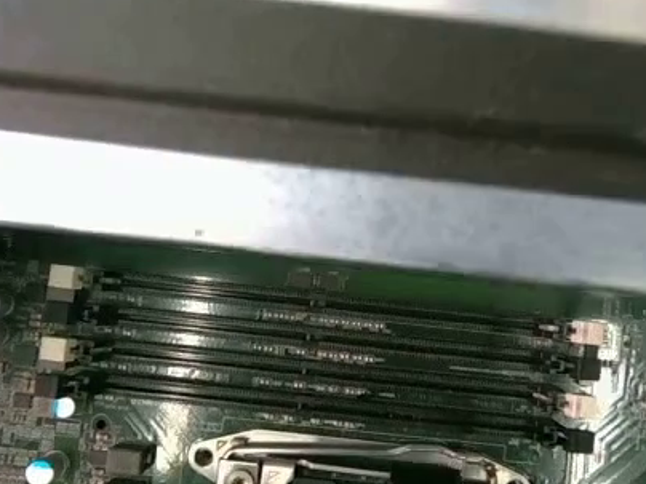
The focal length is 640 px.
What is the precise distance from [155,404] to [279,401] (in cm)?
3.7

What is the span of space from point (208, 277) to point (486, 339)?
8.6 cm

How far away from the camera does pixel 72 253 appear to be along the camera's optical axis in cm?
19.5

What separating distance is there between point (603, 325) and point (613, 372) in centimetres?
1.6

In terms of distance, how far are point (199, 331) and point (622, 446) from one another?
0.437ft

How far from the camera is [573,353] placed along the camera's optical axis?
0.174 meters

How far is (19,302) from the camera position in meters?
0.200

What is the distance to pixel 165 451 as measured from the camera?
0.632 ft

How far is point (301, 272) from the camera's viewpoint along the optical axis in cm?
19.0

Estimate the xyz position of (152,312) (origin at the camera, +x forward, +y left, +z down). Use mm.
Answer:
(195, 50, 21)

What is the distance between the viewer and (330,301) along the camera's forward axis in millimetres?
191

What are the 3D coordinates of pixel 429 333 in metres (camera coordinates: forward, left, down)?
(0.189, -0.032, 0.028)

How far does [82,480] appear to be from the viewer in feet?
0.635

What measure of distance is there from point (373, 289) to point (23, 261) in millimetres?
107

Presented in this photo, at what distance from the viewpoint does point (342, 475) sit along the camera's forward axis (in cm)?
18.5

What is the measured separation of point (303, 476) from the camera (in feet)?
0.608

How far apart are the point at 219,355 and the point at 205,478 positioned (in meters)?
0.037

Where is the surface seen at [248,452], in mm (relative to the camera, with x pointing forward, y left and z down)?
(189, 22, 62)
